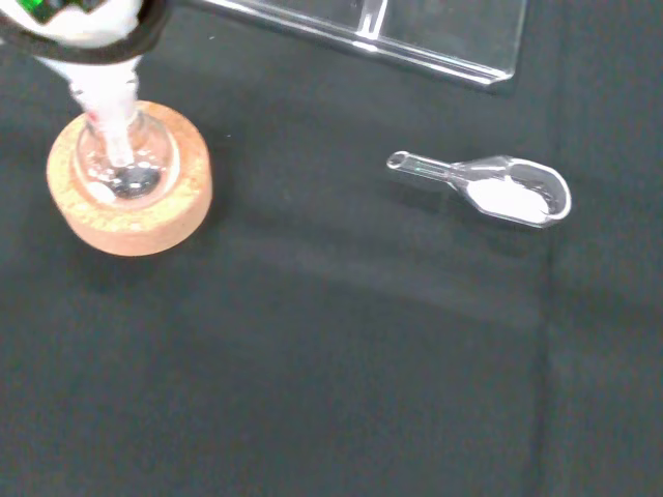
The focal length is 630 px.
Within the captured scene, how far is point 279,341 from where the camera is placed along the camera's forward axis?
324 mm

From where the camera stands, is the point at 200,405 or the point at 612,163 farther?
the point at 612,163

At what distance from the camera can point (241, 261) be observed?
33.9 centimetres

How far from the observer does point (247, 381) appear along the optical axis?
0.314 metres

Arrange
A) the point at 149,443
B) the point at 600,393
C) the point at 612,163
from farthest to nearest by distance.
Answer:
the point at 612,163
the point at 600,393
the point at 149,443

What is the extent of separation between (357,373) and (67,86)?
0.232 m

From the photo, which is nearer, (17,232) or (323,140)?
(17,232)

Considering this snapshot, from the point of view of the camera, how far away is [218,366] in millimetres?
315

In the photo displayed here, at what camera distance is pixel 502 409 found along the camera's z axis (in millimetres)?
327

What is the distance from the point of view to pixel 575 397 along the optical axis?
0.335 m

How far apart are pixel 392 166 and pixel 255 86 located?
9.7 centimetres

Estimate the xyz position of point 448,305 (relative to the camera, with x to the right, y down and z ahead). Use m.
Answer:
(0.062, 0.031, 0.345)

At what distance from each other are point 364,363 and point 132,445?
117mm

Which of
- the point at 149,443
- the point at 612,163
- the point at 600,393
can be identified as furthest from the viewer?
the point at 612,163

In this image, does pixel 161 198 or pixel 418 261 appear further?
pixel 418 261

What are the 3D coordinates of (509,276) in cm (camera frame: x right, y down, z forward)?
(9.9, 1.6, 35.8)

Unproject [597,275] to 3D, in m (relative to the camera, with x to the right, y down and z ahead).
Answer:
(0.151, 0.015, 0.366)

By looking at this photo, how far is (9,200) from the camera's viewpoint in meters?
0.333

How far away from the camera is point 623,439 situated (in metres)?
0.330

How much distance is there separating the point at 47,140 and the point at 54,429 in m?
0.156

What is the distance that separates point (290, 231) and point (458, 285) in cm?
9.8

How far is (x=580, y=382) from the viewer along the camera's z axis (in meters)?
0.339

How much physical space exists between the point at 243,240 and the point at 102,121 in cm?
10.6
